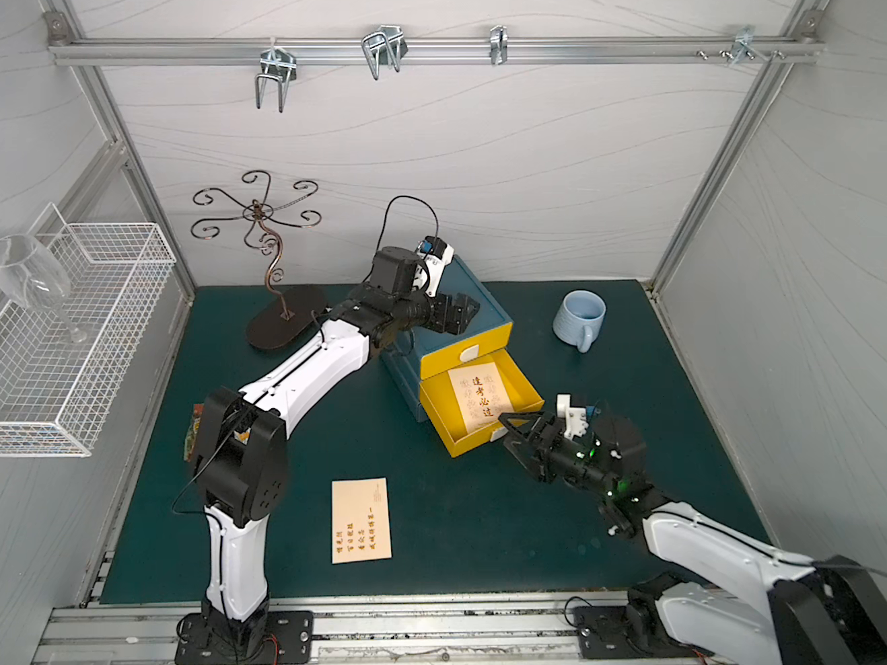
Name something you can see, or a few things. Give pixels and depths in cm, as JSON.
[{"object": "beige postcard small red text", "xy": [361, 530], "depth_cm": 85.9}, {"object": "aluminium top rail", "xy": [81, 52], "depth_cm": 79.5}, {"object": "metal wire hook", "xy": [389, 44], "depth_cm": 77.0}, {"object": "metal double hook", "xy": [279, 64], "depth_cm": 79.9}, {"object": "metal bracket hook", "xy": [743, 44], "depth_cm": 78.3}, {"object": "small metal clip hook", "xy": [497, 48], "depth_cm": 79.8}]
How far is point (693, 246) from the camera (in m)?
1.142
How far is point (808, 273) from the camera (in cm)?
81.9
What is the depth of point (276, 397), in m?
0.531
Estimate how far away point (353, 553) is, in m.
0.834
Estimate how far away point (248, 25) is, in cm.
81.2
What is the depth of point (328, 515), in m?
0.874
